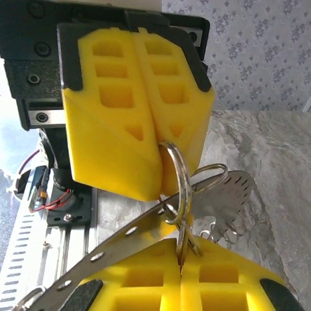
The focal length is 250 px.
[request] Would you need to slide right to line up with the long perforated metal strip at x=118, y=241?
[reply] no
